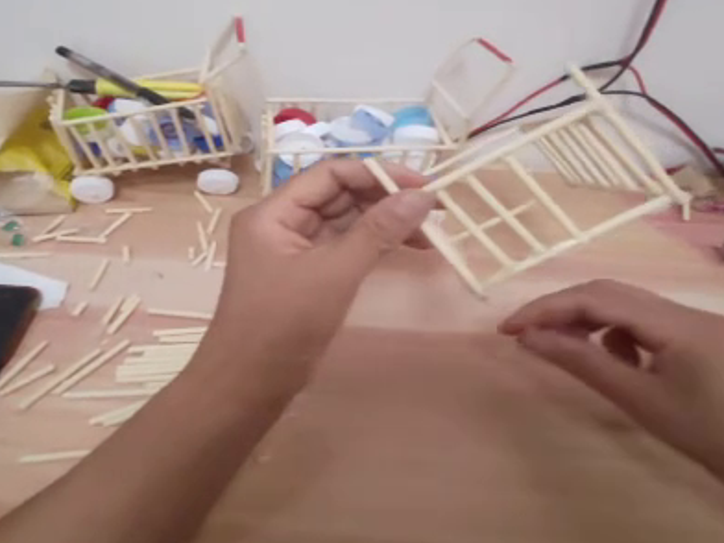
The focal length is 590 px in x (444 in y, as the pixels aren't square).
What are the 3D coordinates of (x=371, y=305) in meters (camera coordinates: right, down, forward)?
(0.005, 0.026, 0.375)

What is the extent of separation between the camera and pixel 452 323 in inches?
14.29

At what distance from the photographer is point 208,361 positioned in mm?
229

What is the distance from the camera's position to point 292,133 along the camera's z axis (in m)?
0.389

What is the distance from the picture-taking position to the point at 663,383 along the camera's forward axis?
0.261 metres

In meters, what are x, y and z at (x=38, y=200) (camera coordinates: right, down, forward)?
(-0.240, -0.069, 0.413)

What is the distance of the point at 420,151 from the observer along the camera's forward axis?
37.9 cm

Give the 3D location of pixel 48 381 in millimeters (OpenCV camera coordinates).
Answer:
(-173, 78, 330)

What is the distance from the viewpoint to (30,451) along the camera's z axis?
0.997 feet

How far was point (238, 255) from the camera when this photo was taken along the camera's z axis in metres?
0.235

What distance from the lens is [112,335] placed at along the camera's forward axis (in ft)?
1.164

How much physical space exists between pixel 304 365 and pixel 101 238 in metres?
0.257

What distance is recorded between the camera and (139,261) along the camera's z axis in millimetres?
398

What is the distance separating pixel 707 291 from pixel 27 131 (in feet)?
1.704
